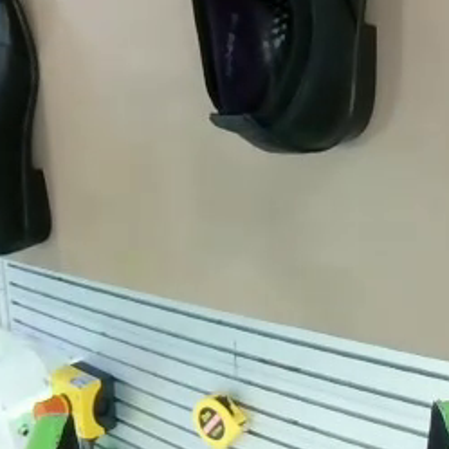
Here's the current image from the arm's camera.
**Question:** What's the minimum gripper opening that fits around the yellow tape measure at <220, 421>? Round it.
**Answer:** About 6 cm

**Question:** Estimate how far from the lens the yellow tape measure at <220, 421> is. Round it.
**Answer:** About 70 cm

